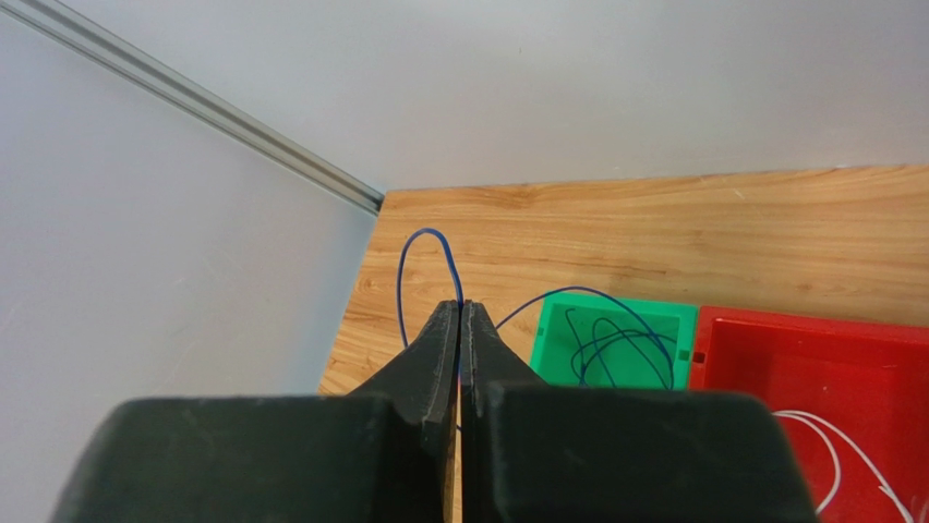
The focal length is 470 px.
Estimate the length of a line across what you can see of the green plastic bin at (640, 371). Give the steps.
Actual size: about 11.5 cm
Edges: (537, 336), (692, 351)
Size in the image = sqrt((692 - 537)^2 + (351 - 336)^2) = 156 px
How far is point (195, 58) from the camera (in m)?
0.51
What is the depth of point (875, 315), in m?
0.31
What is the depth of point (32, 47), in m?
0.49
